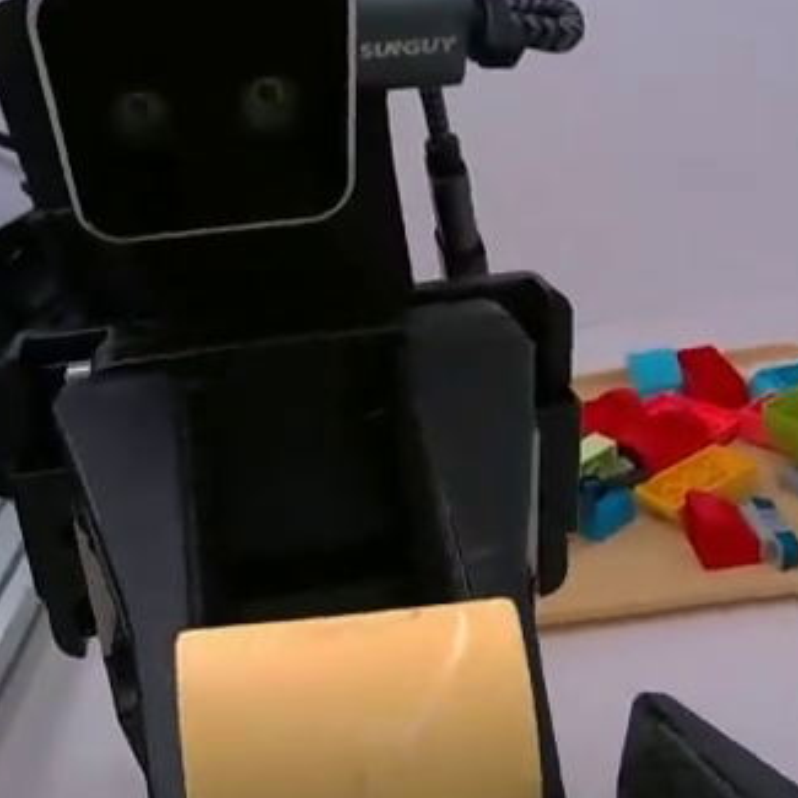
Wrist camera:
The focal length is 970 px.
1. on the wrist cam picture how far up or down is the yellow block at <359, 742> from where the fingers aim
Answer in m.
up 0.005 m
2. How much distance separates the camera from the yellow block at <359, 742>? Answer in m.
~0.090 m
